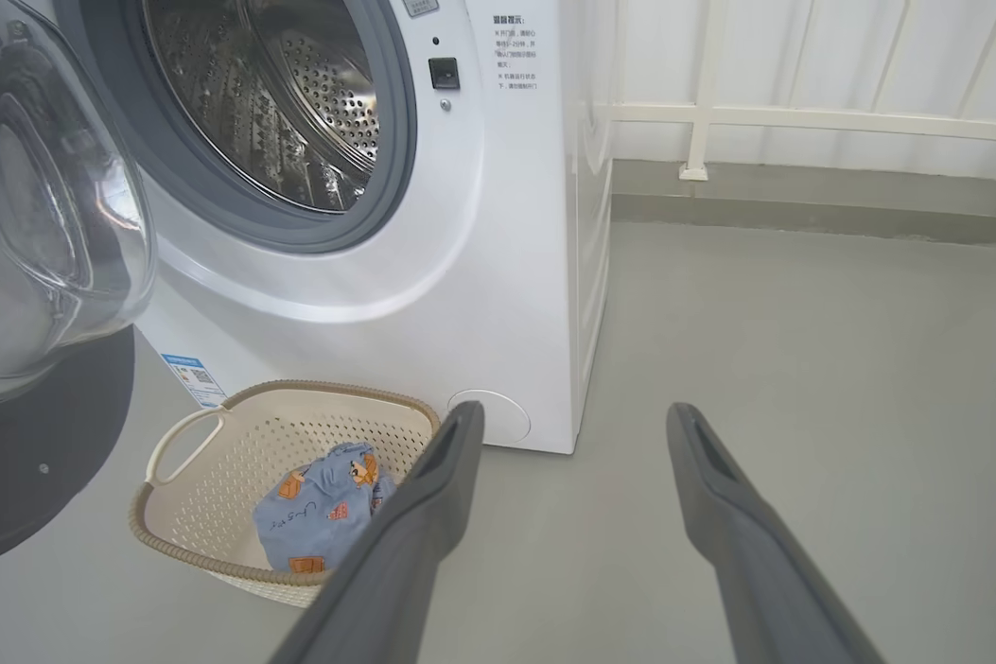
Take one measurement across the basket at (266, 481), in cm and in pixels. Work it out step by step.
Real size ≈ 24.1 cm
Edge pixels: (206, 570), (333, 384)
Size in pixels = √((333 − 206)² + (570 − 384)²) = 225 px
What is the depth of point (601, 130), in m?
0.572
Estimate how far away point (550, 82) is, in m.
0.333
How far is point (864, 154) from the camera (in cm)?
122.7
